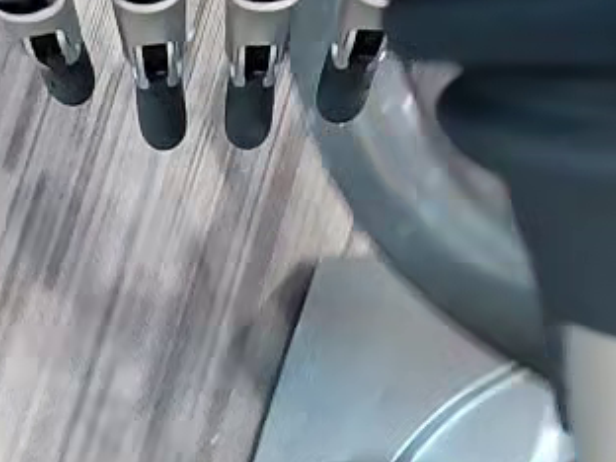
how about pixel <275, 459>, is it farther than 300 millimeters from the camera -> yes
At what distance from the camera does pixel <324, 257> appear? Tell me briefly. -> I'd estimate 704 millimeters.
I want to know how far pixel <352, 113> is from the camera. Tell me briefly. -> Its depth is about 170 millimeters.
